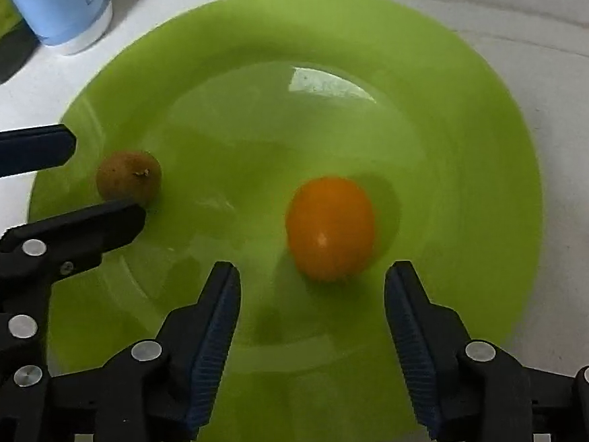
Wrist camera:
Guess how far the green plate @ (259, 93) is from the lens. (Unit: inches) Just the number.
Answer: 7.7
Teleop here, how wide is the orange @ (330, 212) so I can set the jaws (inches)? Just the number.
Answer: 1.1
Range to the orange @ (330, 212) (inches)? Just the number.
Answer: 5.2
